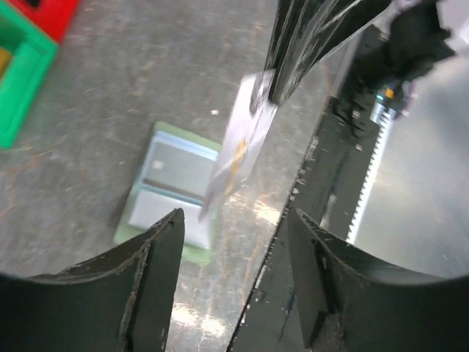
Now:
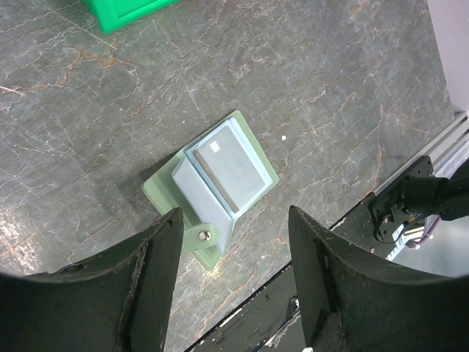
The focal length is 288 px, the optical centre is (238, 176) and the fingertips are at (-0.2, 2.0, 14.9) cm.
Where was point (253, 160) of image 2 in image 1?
[197, 151]
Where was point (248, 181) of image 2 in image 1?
[199, 170]
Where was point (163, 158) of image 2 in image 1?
[125, 200]
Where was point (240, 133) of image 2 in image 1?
[172, 138]
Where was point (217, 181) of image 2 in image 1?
[175, 189]
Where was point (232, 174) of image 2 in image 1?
[184, 175]
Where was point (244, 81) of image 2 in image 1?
[148, 92]
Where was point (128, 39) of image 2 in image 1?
[35, 133]
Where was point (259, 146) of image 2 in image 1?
[195, 136]
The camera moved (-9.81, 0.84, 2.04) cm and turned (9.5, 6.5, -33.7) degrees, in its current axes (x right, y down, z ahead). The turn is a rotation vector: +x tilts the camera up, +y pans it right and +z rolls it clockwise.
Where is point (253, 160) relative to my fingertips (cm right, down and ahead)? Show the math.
In image 1: (197, 151)
Lens distortion: small
Corrected for the turn = (197, 151) rotated by (-9.5, -6.5, 33.7) degrees = (173, 168)
Parallax in x = 173 − 253 = -80 px
Pixels from centre = 173 − 238 = -65 px
Depth = (focal length × move right − pixels from centre × move ahead) ÷ parallax = (288 × (-9.81) − (-65) × 2.04) ÷ (-80) = (-2825.28 − (-132.6)) ÷ (-80) = -2692.68 ÷ (-80) = 33.7 cm
Right of the camera = (x − centre x) × depth ÷ focal length = (253 − 238) × 33.7 ÷ 288 = 1.8 cm
Down from the camera = (y − centre y) × depth ÷ focal length = (160 − 176) × 33.7 ÷ 288 = -1.9 cm
Offset = (right, down, depth) − fingertips = (1.8, -1.9, 33.7) − (-0.2, 2.0, 14.9) = (2.0, -3.9, 18.8) cm
Would the fingertips close on that exact spot? no
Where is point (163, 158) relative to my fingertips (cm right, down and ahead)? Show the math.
In image 1: (125, 200)
Lens distortion: small
Corrected for the turn = (125, 200) rotated by (-9.5, -6.5, 33.7) degrees = (78, 167)
Parallax in x = 78 − 163 = -85 px
Pixels from centre = 78 − 238 = -160 px
Depth = (focal length × move right − pixels from centre × move ahead) ÷ parallax = (288 × (-9.81) − (-160) × 2.04) ÷ (-85) = (-2825.28 − (-326.4)) ÷ (-85) = -2498.88 ÷ (-85) = 29.4 cm
Right of the camera ≈ -7.8 cm
Down from the camera ≈ -1.9 cm
Offset = (right, down, depth) − fingertips = (-7.8, -1.9, 29.4) − (-0.2, 2.0, 14.9) = (-7.6, -3.9, 14.5) cm
Would the fingertips close on that exact spot? no
